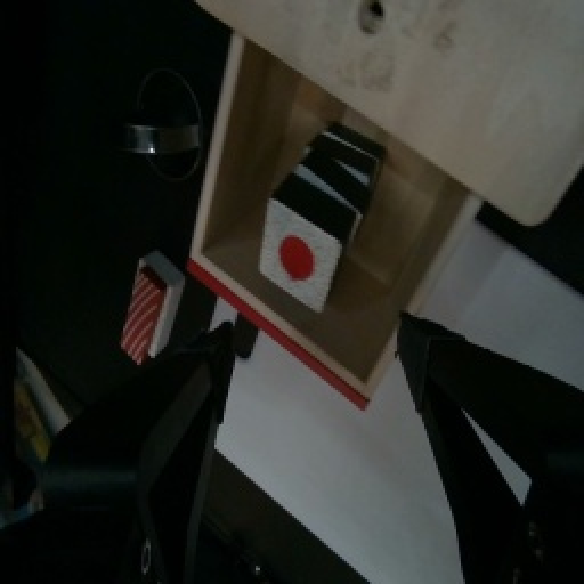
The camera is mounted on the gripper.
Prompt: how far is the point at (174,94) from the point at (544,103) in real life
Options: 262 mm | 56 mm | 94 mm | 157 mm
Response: 262 mm

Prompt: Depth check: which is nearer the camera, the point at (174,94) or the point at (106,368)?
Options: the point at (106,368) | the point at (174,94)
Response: the point at (174,94)

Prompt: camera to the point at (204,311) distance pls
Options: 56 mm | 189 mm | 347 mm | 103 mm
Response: 347 mm

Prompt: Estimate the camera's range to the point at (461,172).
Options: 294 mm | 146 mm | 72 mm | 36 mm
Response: 146 mm

